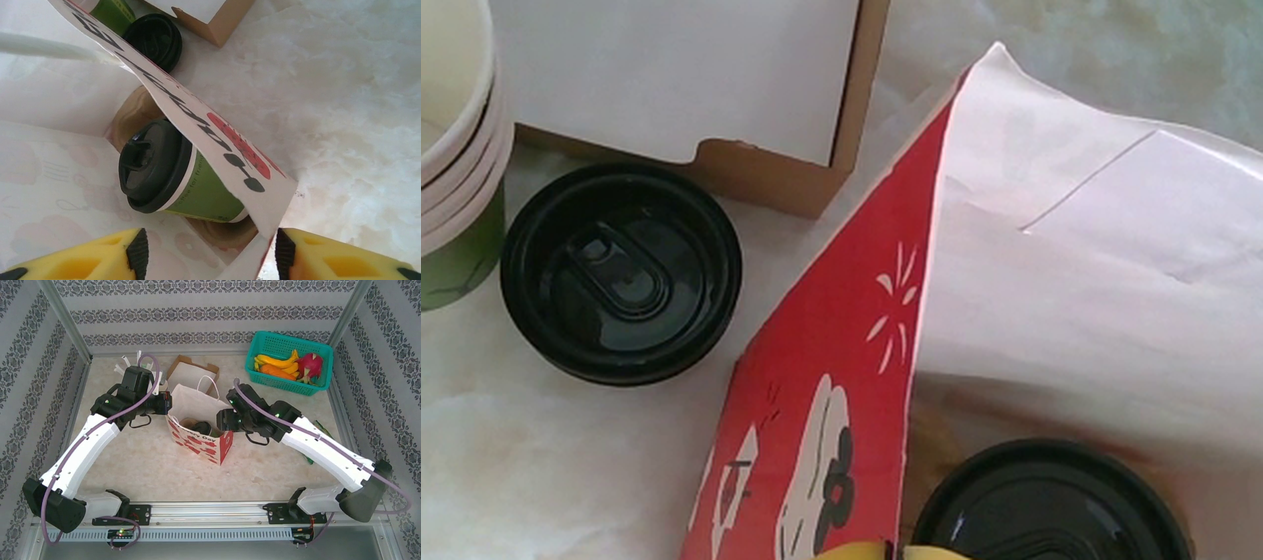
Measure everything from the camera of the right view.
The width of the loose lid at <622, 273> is 89mm.
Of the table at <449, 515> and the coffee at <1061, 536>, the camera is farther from the table.
